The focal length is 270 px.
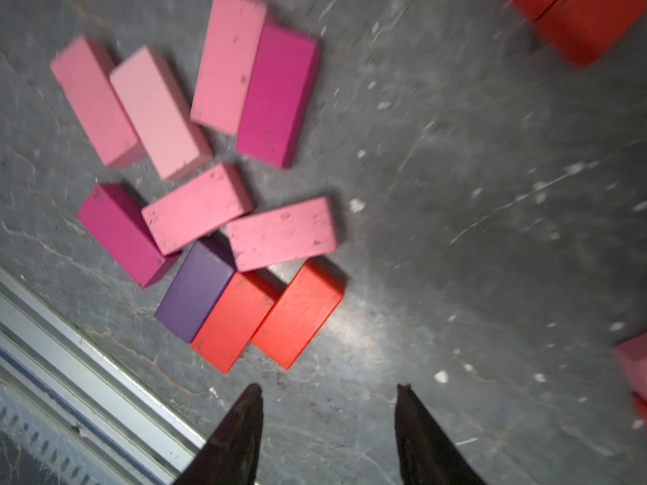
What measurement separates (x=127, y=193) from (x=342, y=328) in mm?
161

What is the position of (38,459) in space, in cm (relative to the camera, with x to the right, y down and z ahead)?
(-24.0, 17.2, 23.7)

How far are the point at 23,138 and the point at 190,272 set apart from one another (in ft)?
0.488

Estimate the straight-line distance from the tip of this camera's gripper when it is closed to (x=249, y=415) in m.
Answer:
0.030

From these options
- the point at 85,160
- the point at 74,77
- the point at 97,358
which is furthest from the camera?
the point at 97,358

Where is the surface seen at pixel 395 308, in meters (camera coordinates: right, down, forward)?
(0.044, 0.038, 0.166)

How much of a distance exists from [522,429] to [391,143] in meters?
0.182

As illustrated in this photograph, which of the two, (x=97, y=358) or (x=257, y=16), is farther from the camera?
(x=97, y=358)

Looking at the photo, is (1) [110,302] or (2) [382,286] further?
(1) [110,302]

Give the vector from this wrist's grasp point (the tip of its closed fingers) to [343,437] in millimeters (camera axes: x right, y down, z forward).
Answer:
(10, 76, 93)

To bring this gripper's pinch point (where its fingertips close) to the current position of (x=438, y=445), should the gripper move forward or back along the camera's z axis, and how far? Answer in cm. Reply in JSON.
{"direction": "back", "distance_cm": 2.9}

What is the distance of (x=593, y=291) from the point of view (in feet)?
0.474

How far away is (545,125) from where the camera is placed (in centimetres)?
13.6

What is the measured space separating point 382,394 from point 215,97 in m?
0.194

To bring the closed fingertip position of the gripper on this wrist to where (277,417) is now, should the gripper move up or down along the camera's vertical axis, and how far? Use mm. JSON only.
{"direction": "down", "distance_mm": 65}

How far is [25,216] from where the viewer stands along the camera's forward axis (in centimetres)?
20.0

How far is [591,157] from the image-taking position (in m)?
0.135

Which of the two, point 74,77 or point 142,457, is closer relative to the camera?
point 74,77

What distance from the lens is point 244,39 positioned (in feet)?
0.465

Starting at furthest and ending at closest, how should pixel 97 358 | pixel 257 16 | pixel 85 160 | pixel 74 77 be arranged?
1. pixel 97 358
2. pixel 85 160
3. pixel 74 77
4. pixel 257 16

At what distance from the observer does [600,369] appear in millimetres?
150

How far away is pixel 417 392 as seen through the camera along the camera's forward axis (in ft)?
0.565

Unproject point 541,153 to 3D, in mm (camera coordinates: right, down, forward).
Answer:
(115, -44, 139)

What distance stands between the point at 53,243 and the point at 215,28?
0.593 ft

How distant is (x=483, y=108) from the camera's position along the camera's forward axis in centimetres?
14.0

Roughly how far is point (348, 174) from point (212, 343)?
0.422 feet

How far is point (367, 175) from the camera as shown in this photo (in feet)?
0.512
